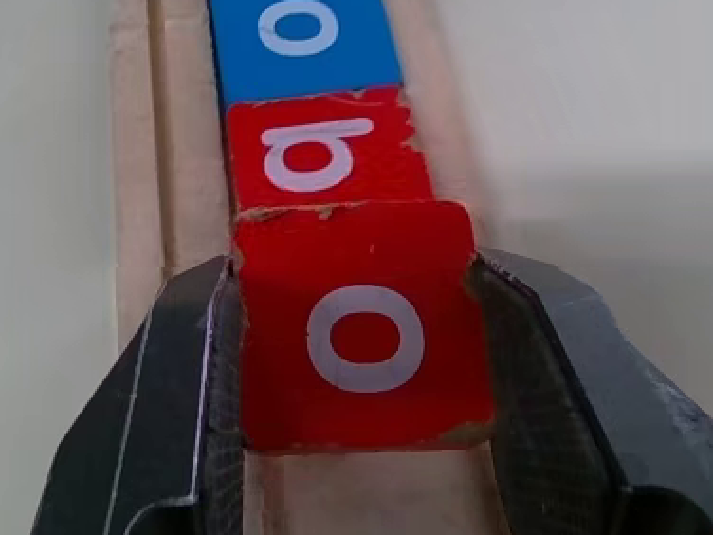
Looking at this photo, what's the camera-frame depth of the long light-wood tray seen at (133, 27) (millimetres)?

137 mm

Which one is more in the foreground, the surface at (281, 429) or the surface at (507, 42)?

the surface at (281, 429)

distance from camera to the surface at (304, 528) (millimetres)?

106 mm

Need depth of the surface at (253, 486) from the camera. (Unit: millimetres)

107 mm

